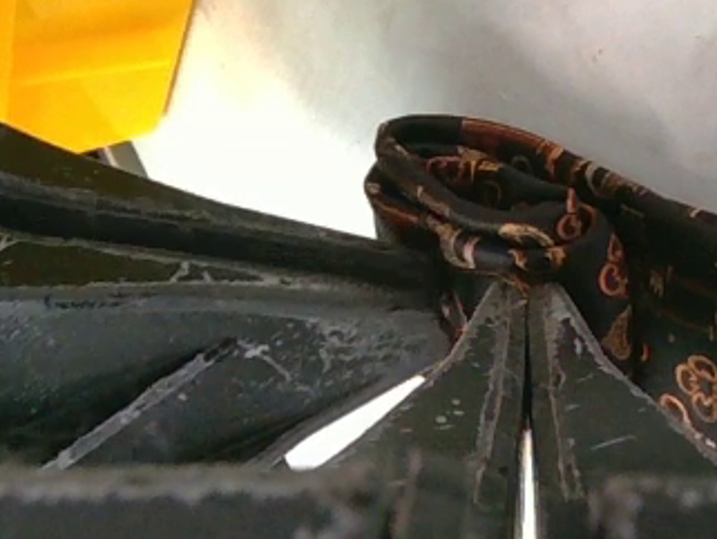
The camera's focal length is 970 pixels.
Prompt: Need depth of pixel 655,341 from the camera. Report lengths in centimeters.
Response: 14.1

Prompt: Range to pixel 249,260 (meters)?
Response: 0.158

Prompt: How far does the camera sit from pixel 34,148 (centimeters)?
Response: 16.4

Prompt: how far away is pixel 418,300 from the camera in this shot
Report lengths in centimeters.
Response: 16.1

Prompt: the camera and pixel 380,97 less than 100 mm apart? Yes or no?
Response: No

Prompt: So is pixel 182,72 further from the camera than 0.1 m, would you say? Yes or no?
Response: Yes

